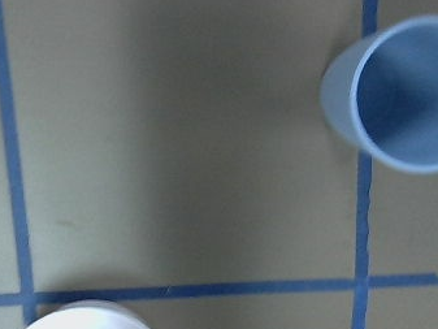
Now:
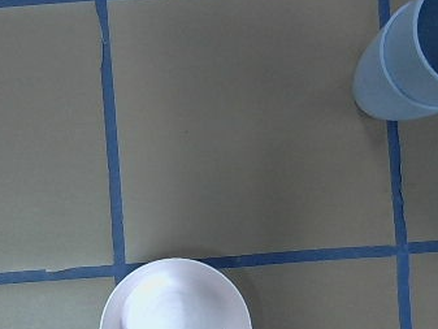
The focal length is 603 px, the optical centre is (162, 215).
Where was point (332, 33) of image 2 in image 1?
[301, 12]
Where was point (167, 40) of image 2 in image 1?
[84, 15]
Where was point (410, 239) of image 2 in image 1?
[372, 273]
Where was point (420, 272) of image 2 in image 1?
[379, 308]
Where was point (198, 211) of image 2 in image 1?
[121, 234]
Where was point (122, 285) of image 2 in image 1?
out of view
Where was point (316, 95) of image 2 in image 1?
[274, 96]
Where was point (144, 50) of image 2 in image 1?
[54, 26]
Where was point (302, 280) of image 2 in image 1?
[241, 315]
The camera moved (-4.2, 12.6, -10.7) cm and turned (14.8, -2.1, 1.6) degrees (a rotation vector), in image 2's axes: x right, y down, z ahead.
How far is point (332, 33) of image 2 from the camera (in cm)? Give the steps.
Same point in image 1: (301, 12)
Lens distortion: small
With the camera's turn undone = (301, 12) rotated by (-14.8, 2.1, -1.6) degrees = (313, 170)
Disparity in y = 170 − 33 = 137 px
Pixels from centre = 170 − 215 = -45 px
Depth = (focal length × move down − pixels from centre × move ahead) / disparity = (603 × 12.6 − (-45) × (-10.7)) / 137 = (7597.8 − 481.5) / 137 = 7116.3 / 137 = 51.9 cm
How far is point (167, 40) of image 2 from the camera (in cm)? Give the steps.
Same point in image 1: (84, 15)
Lens distortion: small
With the camera's turn undone = (84, 15) rotated by (-14.8, 2.1, -1.6) degrees = (107, 180)
Disparity in y = 180 − 40 = 140 px
Pixels from centre = 180 − 215 = -35 px
Depth = (focal length × move down − pixels from centre × move ahead) / disparity = (603 × 12.6 − (-35) × (-10.7)) / 140 = (7597.8 − 374.5) / 140 = 7223.3 / 140 = 51.6 cm
